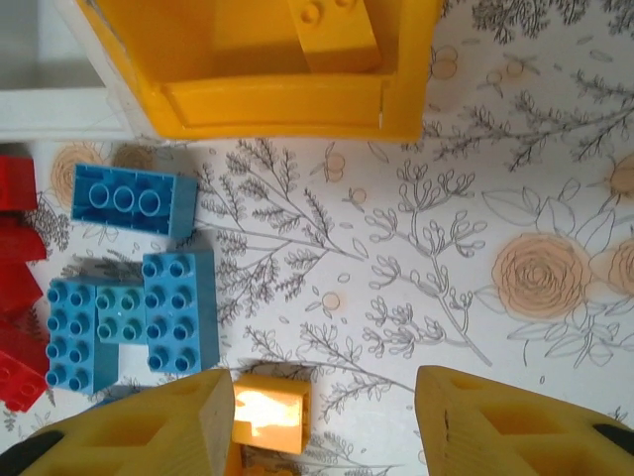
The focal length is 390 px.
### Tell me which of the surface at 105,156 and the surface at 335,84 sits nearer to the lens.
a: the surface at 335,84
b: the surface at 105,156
a: the surface at 335,84

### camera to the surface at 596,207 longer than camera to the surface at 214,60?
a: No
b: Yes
a: No

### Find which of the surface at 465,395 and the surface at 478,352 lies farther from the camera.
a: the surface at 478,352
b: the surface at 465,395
a: the surface at 478,352

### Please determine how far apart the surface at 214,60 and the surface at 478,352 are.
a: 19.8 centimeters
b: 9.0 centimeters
a: 19.8 centimeters

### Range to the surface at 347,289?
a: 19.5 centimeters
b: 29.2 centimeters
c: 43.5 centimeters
a: 19.5 centimeters

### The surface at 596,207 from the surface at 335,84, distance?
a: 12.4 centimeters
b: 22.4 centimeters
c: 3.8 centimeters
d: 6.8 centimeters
a: 12.4 centimeters

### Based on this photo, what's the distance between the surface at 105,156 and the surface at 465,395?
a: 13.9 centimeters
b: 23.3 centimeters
b: 23.3 centimeters

